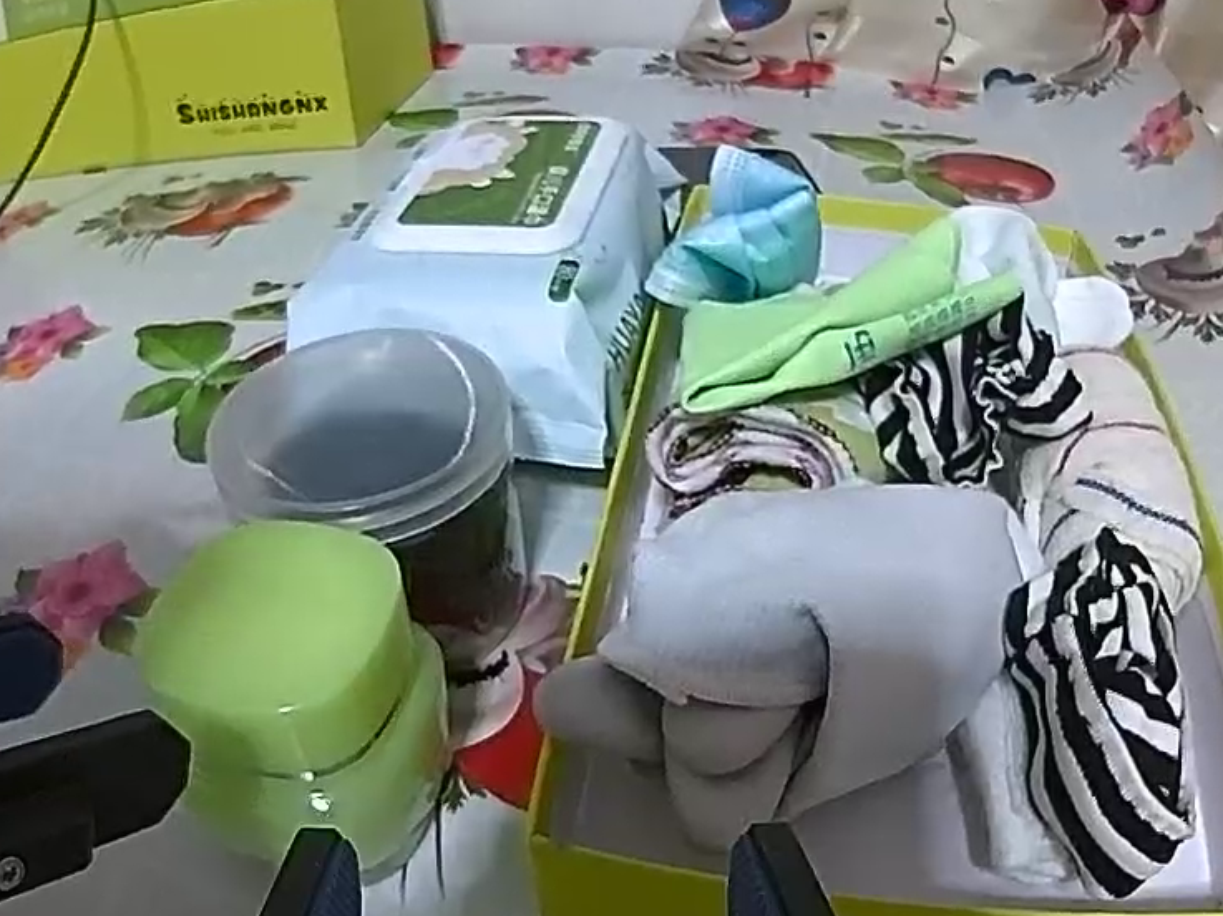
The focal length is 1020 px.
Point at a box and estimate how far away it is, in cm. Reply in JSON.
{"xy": [312, 63], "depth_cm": 48.4}
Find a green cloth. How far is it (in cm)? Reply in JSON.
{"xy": [802, 341], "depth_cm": 22.0}
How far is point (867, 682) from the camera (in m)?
0.171
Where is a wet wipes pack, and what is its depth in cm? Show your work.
Pixel: (516, 236)
Edges: (352, 232), (648, 310)
Apparent span = sqrt((648 - 352)^2 + (310 - 232)^2) = 306 px
Physical span: about 9.1 cm
Depth = focal length * physical span / apparent span = 1020 * 9.1 / 306 = 30.3 cm
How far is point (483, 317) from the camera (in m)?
0.265
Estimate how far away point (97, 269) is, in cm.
43.5
